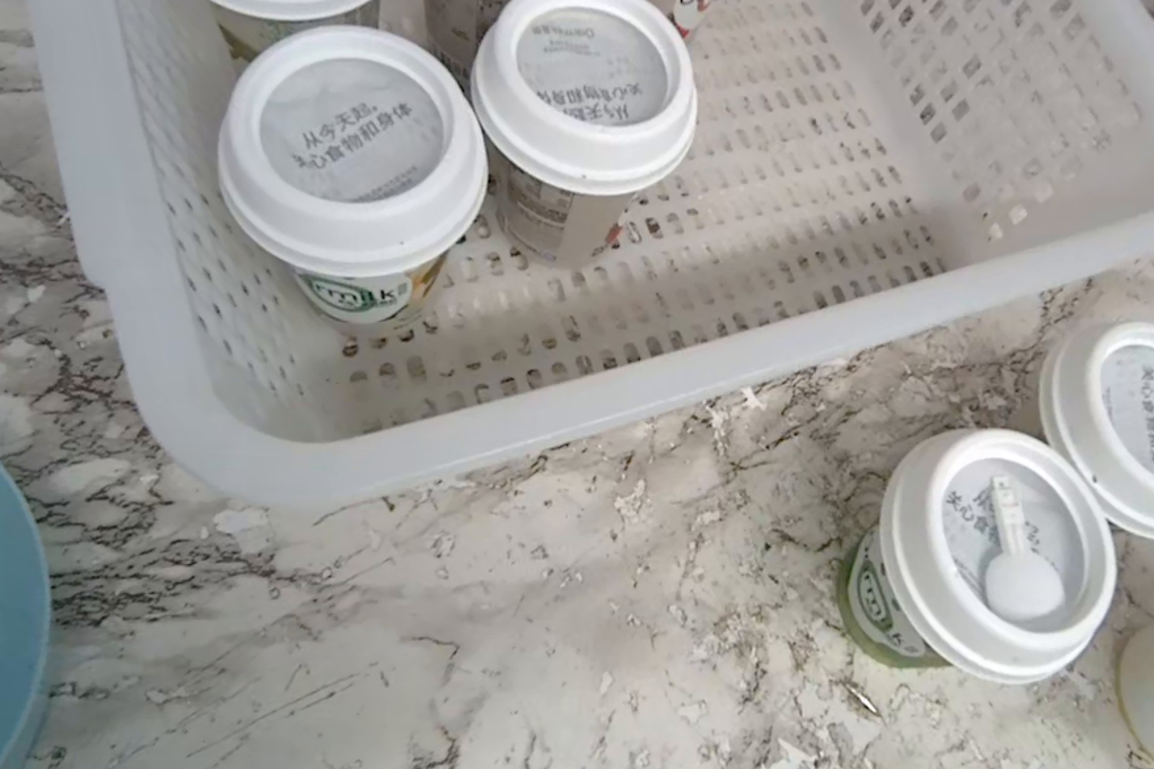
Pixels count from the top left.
> Grasp planning: width of the yogurt cup seen at (348, 166)? Tell me briefly.
I'd say 2.7 inches.
> Which is closer: the yogurt cup seen at (348, 166), the white basket seen at (953, 143)? Tell me briefly.
The yogurt cup sits closer.
